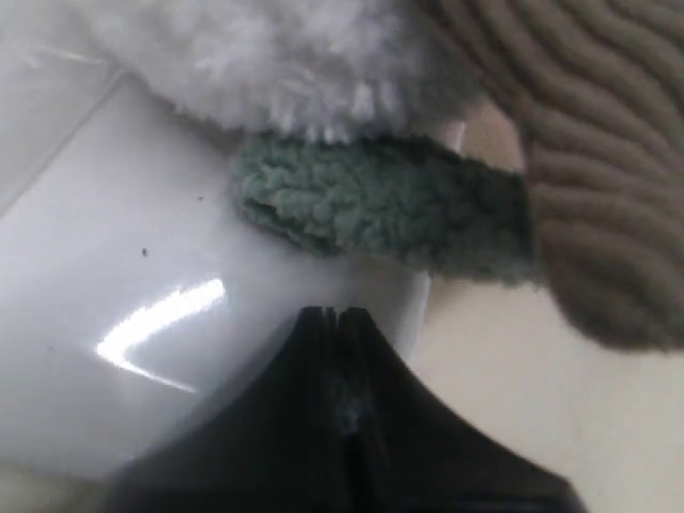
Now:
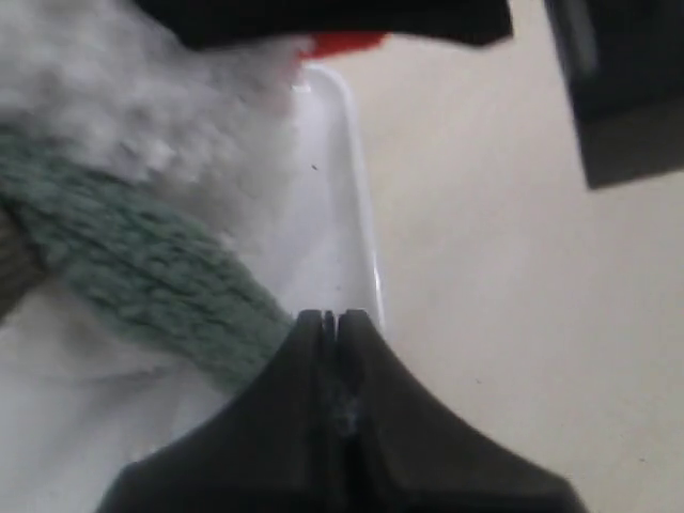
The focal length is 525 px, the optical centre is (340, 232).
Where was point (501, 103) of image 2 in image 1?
out of view
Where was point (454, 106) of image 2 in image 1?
out of view
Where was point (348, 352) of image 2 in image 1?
on the gripper
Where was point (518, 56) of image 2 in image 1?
out of view
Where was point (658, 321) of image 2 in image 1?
out of view
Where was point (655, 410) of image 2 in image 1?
out of view
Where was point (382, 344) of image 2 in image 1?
on the gripper
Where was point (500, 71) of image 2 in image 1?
out of view
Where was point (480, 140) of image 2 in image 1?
out of view
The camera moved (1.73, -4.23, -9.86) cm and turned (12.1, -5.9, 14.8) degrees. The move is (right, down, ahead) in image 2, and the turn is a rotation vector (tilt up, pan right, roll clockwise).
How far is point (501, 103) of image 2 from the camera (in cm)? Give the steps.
Match in image 1: out of view, so can't triangulate
Depth by eye ≈ 34.8 cm
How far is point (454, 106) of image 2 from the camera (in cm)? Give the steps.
Match in image 1: out of view, so can't triangulate
Depth by eye ≈ 33.9 cm
